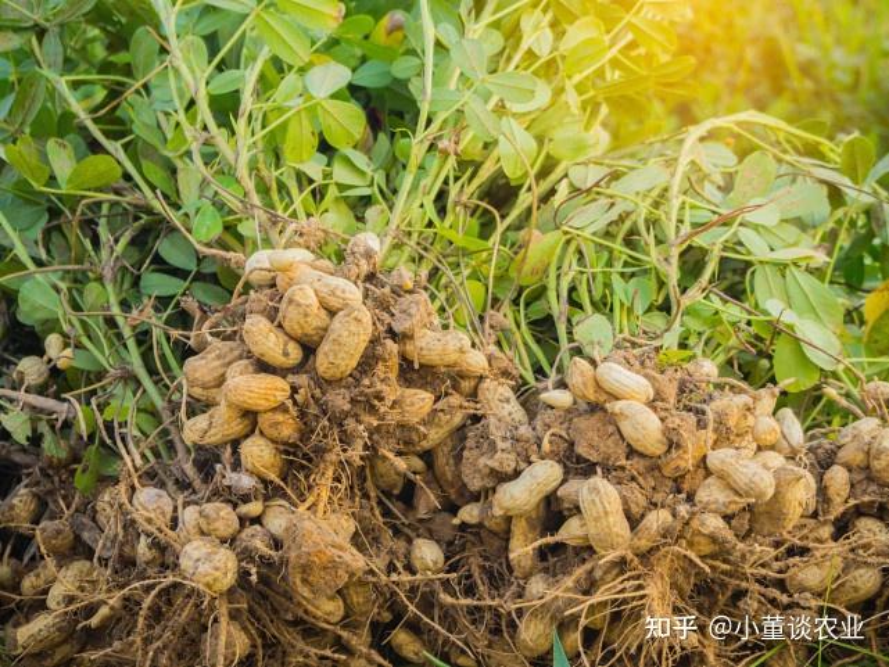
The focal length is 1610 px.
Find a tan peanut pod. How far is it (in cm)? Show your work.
Pixel: (344, 343)
Edge pixels: (325, 379), (364, 307)
Span in the image = √((364 − 325)² + (379 − 307)²) = 82 px
True span ≈ 3.2 cm
Depth = focal length × true span ÷ span in the image = 1610 × 3.2 ÷ 82 = 62.8 cm
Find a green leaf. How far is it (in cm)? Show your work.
Pixel: (813, 300)
Edge pixels: (787, 275), (842, 327)
Span in the image = √((842 − 787)² + (327 − 275)²) = 76 px
True span ≈ 3.5 cm
Depth = focal length × true span ÷ span in the image = 1610 × 3.5 ÷ 76 = 74.1 cm
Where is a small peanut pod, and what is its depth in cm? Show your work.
Pixel: (322, 287)
Edge pixels: (280, 273), (361, 301)
Span in the image = √((361 − 280)² + (301 − 273)²) = 86 px
True span ≈ 3.4 cm
Depth = focal length × true span ÷ span in the image = 1610 × 3.4 ÷ 86 = 63.7 cm
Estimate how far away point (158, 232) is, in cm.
77.1
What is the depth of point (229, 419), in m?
0.64
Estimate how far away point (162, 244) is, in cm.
74.5
